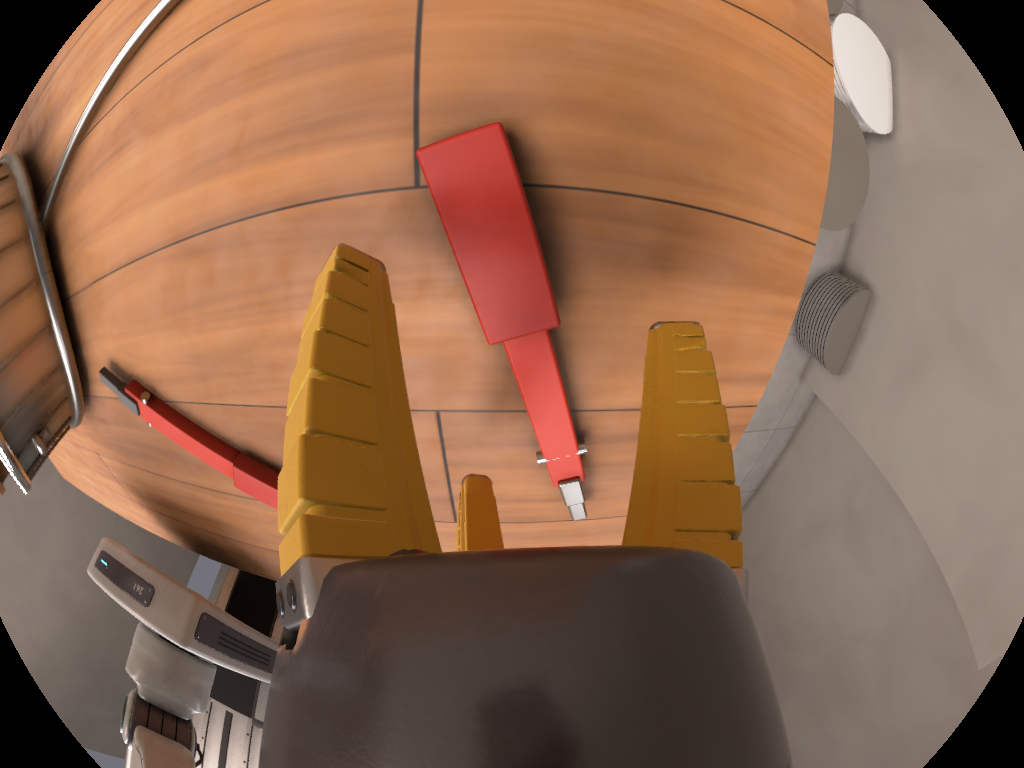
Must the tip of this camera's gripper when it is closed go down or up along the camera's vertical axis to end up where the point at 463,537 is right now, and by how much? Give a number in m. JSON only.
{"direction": "down", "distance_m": 0.062}

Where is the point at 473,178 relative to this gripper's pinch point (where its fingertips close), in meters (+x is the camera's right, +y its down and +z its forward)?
(-0.011, -0.073, -0.027)

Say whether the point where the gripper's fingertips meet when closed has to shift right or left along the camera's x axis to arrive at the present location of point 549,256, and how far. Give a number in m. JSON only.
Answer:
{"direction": "right", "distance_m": 0.020}

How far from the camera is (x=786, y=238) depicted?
132 mm

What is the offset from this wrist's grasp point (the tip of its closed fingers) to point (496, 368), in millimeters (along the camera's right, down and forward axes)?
(-5, -5, 41)

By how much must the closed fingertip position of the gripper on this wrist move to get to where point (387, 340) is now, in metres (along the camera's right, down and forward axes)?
(-0.028, -0.008, -0.055)

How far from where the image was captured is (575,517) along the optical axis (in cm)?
23.3

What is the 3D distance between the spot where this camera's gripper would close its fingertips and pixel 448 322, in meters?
0.045

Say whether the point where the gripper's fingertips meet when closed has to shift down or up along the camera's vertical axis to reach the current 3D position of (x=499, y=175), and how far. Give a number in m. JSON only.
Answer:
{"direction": "up", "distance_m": 0.074}

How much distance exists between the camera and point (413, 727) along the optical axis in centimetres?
1.6

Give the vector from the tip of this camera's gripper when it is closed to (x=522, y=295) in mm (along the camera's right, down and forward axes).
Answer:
(7, -33, 1)

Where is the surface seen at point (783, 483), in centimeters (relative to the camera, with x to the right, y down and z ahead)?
(146.1, 53.5, 135.9)

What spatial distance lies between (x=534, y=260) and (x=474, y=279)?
2.5cm

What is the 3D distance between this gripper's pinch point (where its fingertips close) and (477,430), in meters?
0.074

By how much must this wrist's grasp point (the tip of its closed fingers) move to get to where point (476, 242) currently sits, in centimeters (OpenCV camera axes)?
(-1.1, -5.2, -1.2)

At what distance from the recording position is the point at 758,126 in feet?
0.325

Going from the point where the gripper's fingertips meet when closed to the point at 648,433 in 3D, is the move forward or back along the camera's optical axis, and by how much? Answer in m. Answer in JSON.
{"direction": "back", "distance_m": 0.054}

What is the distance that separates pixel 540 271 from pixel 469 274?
0.029 m

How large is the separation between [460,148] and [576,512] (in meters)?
0.229

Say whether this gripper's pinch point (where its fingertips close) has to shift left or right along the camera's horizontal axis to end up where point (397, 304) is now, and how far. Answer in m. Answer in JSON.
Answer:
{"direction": "left", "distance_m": 0.052}
